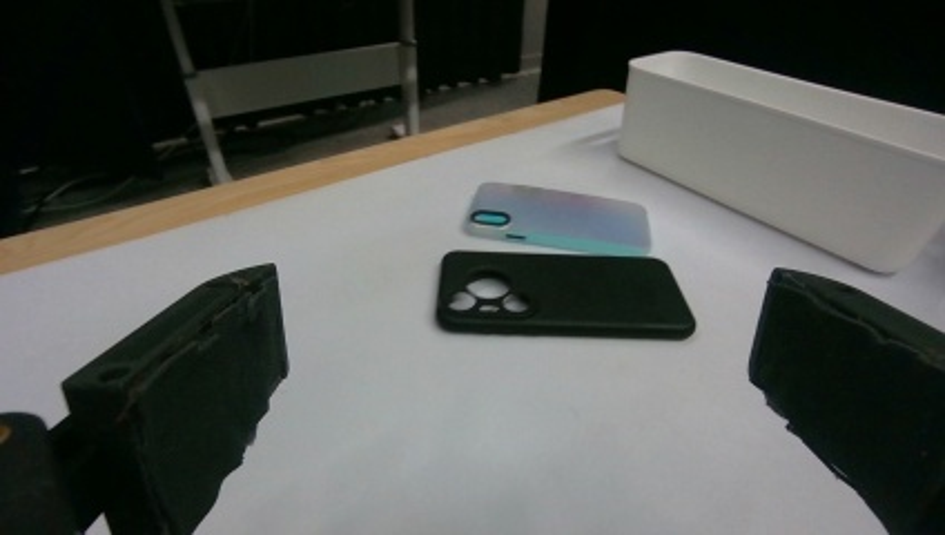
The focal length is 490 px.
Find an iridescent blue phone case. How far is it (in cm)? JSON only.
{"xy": [558, 219], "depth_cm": 38.9}
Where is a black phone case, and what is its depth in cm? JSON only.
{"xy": [562, 297], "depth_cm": 31.4}
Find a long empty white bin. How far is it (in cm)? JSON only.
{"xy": [783, 157], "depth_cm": 37.6}
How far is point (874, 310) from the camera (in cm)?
7.4
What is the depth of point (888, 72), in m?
0.882
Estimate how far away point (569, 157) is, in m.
0.510
